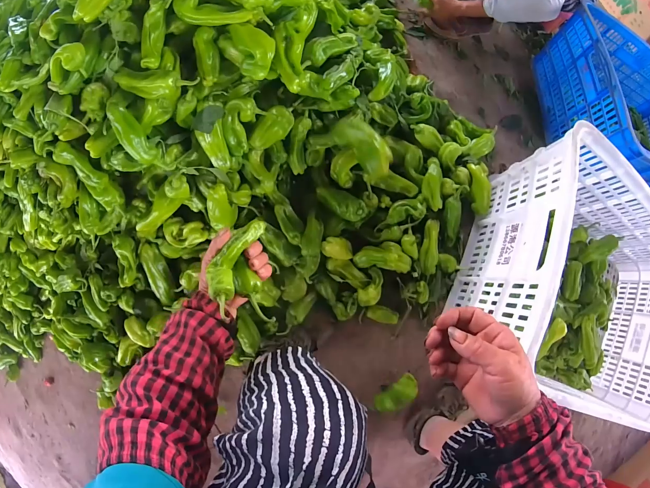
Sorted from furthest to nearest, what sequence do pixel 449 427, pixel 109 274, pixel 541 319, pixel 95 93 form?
1. pixel 109 274
2. pixel 449 427
3. pixel 95 93
4. pixel 541 319

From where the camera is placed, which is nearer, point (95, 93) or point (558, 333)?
point (95, 93)

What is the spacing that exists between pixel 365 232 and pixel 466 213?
227 mm

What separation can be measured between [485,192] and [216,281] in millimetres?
542

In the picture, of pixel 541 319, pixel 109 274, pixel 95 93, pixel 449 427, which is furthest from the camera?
pixel 109 274

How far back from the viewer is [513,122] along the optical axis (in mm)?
701

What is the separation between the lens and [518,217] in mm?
498

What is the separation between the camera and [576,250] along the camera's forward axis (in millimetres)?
578

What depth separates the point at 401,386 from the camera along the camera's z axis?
2.026 ft

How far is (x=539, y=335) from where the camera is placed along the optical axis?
12.74 inches

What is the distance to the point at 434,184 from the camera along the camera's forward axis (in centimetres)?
59.8

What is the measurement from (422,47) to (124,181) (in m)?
0.815

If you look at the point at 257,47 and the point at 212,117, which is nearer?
the point at 257,47

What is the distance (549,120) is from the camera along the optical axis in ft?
2.187

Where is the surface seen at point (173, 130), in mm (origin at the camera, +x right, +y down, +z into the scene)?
(-245, -192, 466)

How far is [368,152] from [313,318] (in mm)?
341

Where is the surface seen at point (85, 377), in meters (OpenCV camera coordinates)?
(-0.673, 0.372, 0.665)

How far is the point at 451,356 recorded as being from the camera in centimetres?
29.5

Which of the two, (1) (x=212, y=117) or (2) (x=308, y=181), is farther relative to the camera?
(2) (x=308, y=181)

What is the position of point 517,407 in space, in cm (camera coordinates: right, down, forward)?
(17.0, 13.6, 21.4)

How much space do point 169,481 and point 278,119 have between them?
1.737 feet

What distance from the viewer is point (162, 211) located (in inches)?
20.67

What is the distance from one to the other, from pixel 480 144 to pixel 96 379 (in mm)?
1134
